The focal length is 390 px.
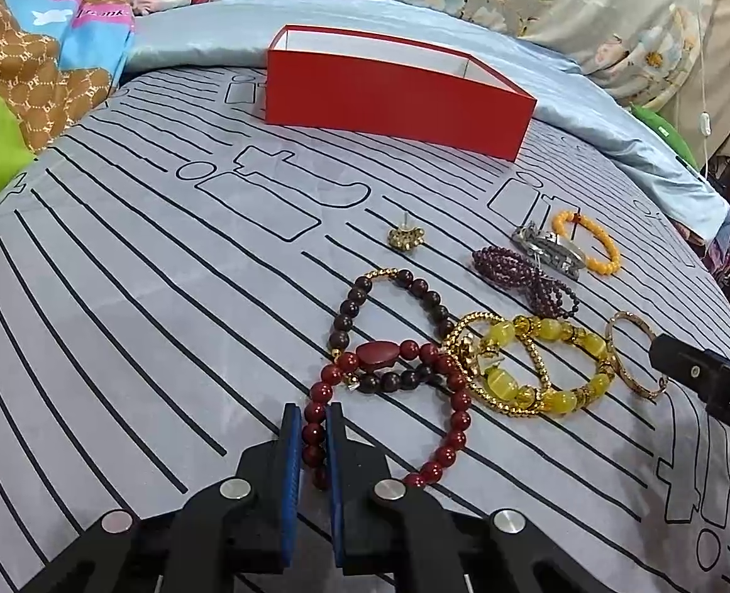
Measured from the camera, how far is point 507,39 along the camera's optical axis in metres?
0.963

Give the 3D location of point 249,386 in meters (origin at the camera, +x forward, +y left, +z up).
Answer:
(0.132, 0.041, -0.032)

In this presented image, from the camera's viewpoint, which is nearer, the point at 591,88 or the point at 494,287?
the point at 494,287

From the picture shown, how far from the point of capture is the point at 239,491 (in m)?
0.069

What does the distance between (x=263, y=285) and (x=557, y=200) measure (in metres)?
0.255

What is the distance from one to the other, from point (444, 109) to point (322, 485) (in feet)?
0.943

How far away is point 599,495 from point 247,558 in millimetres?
142

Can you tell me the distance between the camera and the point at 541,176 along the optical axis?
0.319 m

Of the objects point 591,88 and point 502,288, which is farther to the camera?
point 591,88

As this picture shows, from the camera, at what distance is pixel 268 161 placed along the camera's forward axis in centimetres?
24.1

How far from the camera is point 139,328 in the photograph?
0.447ft

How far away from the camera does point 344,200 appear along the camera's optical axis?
22.2 cm

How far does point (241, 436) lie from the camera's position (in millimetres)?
118

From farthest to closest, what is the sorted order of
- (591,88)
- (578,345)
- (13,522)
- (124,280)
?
1. (591,88)
2. (578,345)
3. (124,280)
4. (13,522)

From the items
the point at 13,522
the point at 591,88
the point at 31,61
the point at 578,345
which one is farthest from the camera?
the point at 591,88

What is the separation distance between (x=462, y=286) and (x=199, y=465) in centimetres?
14.5

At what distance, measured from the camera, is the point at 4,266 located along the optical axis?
0.447 feet

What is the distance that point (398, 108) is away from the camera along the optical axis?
286 mm

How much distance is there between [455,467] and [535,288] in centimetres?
11.1

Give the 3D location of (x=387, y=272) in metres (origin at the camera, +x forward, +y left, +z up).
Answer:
(0.181, -0.010, 0.011)

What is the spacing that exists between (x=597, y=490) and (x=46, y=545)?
205 mm

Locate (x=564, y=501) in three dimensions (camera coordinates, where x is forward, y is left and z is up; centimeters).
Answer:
(12.1, -8.1, -7.7)

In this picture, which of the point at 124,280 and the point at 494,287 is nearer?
the point at 124,280
